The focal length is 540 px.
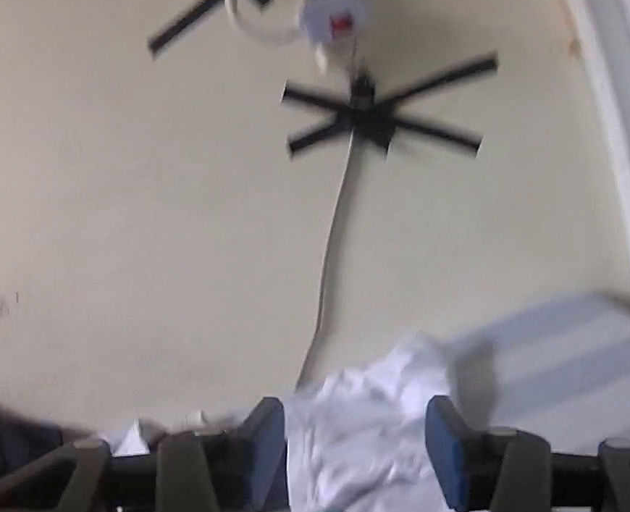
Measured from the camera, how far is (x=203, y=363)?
1.868 feet

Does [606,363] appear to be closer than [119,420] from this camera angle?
Yes

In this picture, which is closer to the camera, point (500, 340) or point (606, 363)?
point (606, 363)

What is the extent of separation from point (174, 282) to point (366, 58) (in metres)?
0.307

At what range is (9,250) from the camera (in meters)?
0.577

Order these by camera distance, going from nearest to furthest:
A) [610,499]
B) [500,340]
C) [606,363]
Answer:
[610,499] → [606,363] → [500,340]

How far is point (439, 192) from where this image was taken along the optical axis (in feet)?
1.708

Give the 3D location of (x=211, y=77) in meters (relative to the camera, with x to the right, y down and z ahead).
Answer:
(-0.110, -0.187, 0.530)

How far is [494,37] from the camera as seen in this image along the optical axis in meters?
0.496

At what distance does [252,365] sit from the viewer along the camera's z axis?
1.845 ft

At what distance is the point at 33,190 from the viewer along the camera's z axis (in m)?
0.564

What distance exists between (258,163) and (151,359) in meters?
0.248

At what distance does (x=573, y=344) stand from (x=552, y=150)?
0.198 m

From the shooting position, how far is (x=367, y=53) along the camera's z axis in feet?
1.688

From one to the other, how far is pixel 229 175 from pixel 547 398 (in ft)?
1.229

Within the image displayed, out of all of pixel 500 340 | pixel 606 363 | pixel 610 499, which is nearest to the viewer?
pixel 610 499

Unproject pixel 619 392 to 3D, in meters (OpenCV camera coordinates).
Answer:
(0.250, 0.110, 0.377)

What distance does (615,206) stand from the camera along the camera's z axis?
1.654 feet

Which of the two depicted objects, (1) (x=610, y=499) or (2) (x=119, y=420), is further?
(2) (x=119, y=420)

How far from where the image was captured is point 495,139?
1.665 feet

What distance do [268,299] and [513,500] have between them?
19.30 inches

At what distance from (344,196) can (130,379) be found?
0.320 metres

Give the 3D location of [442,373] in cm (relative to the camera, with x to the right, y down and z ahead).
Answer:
(12.8, 11.8, 51.8)
